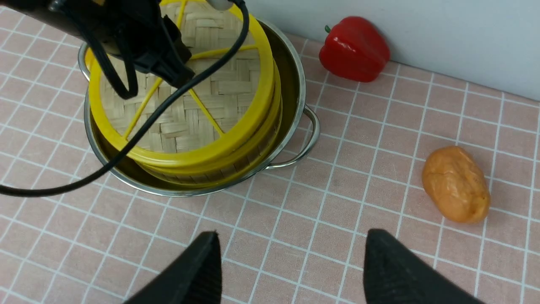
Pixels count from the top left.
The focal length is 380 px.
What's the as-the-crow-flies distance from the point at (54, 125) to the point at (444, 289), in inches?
Approximately 24.3 inches
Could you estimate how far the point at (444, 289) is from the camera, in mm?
Approximately 81 millimetres
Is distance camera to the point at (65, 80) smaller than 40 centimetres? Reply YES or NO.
NO
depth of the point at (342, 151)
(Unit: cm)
Approximately 51.8 centimetres
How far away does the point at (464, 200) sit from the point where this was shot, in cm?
Approximately 42.0 centimetres
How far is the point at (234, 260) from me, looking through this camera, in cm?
Approximately 47.2 centimetres
